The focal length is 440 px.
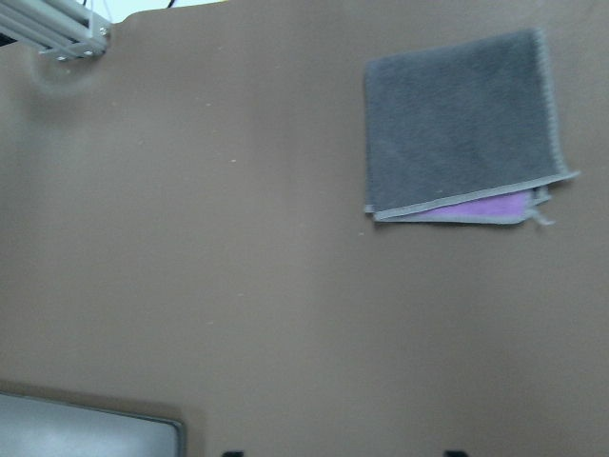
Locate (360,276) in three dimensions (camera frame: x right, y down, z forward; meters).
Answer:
(0.042, 0.038, 0.337)

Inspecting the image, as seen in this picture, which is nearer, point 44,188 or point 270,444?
point 270,444

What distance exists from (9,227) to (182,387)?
25.8cm

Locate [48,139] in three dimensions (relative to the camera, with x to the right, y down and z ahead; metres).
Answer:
(-0.263, -0.090, 0.449)

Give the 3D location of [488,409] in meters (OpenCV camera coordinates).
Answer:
(0.126, 0.126, 0.302)

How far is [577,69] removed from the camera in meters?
0.29

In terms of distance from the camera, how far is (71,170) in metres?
0.44

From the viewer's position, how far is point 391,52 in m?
0.34

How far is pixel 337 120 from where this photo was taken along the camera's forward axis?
349 millimetres

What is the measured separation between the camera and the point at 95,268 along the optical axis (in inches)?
16.54

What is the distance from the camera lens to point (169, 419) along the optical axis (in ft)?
1.25

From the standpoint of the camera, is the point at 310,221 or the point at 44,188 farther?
the point at 44,188

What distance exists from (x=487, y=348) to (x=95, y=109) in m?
0.41

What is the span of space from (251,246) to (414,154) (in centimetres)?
15.0

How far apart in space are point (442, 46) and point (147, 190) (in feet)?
0.91

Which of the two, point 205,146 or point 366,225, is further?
point 205,146

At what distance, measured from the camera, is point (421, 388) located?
0.32 metres

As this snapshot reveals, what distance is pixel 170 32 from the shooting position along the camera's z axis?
0.41 m

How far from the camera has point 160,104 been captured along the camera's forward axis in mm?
406

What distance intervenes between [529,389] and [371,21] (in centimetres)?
29.2

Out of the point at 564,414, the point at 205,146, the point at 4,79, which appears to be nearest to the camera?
the point at 564,414

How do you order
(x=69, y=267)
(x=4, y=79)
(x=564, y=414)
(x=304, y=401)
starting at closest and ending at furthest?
(x=564, y=414) < (x=304, y=401) < (x=69, y=267) < (x=4, y=79)

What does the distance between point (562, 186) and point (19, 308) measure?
0.50 metres
